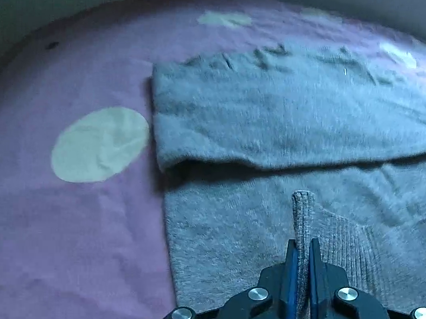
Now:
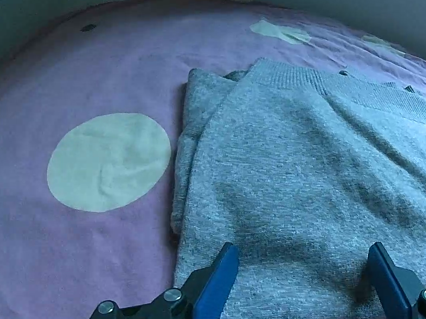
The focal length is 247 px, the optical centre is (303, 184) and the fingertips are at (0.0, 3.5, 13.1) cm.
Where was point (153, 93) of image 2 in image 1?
[124, 89]
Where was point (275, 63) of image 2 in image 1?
[218, 47]
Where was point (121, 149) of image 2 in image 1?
[109, 134]
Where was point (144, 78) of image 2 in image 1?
[113, 79]
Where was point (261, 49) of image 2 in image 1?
[208, 37]
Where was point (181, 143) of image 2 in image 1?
[156, 118]
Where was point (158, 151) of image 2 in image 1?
[139, 129]
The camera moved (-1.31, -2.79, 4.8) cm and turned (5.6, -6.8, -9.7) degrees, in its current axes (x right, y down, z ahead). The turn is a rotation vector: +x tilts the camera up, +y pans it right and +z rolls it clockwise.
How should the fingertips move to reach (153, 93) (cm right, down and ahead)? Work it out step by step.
In image 1: (124, 89)
Lens distortion: too large to triangulate
Estimated depth ≈ 18.0 cm
Right of the camera ≈ -13.4 cm
Down from the camera ≈ -8.2 cm
Offset = (right, down, depth) - fingertips = (-13.4, -8.2, 18.0) - (0.0, 3.5, 13.1) = (-13.4, -11.7, 4.9) cm
Between the fingers? no
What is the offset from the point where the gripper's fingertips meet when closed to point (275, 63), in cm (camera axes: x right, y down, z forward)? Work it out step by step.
In image 1: (218, 47)
Lens distortion: too large to triangulate
Estimated depth ≈ 24.5 cm
Right of the camera ≈ -3.1 cm
Down from the camera ≈ -13.3 cm
Offset = (right, down, depth) - fingertips = (-3.1, -13.3, 24.5) - (0.0, 3.5, 13.1) = (-3.1, -16.8, 11.4) cm
Between the fingers? no
